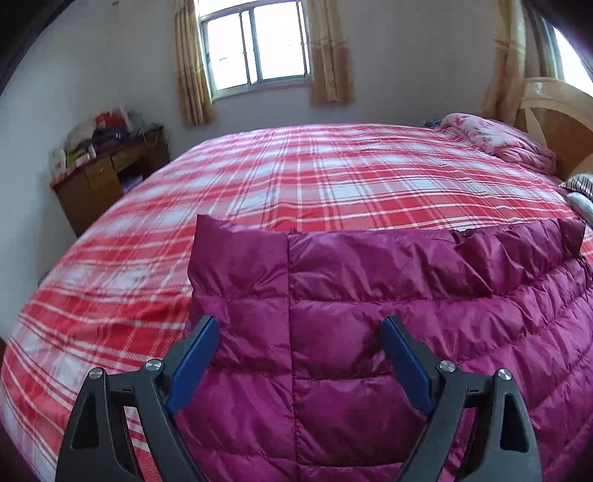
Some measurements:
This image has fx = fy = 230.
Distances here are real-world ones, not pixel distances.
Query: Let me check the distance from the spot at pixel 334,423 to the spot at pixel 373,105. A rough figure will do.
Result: 219 cm
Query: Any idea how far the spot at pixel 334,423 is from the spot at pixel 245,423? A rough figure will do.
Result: 5 cm
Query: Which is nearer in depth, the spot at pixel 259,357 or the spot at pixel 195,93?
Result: The spot at pixel 259,357
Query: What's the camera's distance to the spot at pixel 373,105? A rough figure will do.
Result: 163 cm
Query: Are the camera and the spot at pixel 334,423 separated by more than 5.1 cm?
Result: Yes
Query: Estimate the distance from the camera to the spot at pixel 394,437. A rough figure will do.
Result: 8 cm
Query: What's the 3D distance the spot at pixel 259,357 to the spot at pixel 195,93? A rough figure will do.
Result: 225 cm
